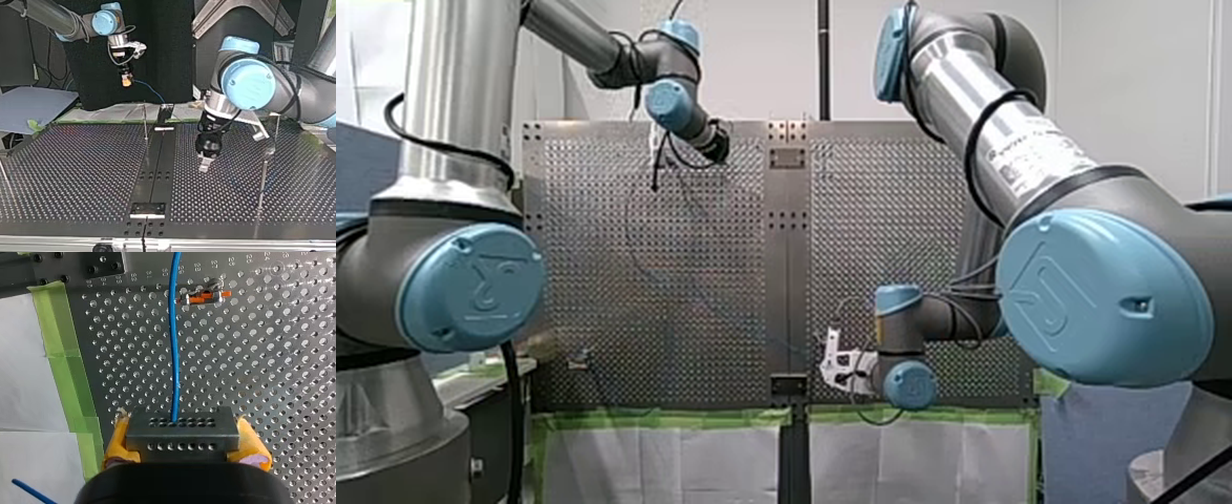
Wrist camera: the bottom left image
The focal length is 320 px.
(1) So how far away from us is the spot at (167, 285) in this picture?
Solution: approx. 0.39 m
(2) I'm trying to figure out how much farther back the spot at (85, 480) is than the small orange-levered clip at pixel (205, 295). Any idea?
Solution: approx. 0.28 m
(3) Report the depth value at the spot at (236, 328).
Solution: approx. 0.39 m
